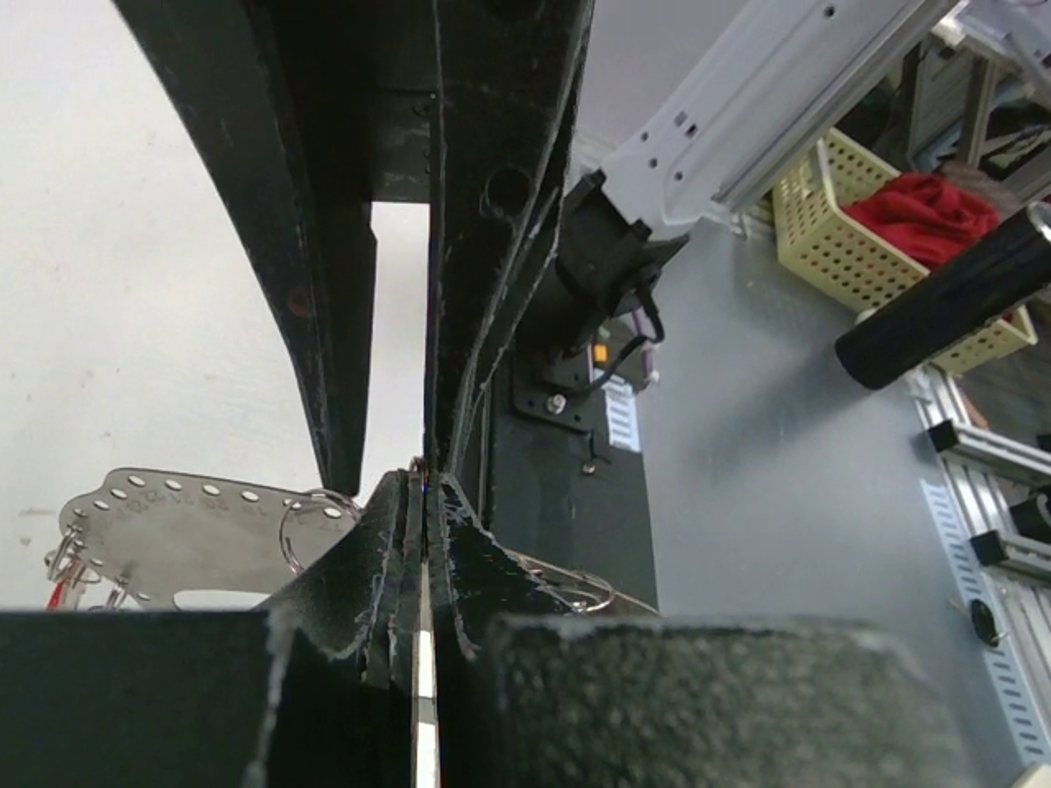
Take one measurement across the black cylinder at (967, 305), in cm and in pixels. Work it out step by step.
Actual size ≈ 6.6 cm
Edge pixels: (944, 266), (981, 328)
Size in pixels = √((981 − 944)² + (328 − 266)²) = 72 px
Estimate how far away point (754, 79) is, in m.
0.429
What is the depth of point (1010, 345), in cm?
76.8
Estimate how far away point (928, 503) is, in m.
0.674
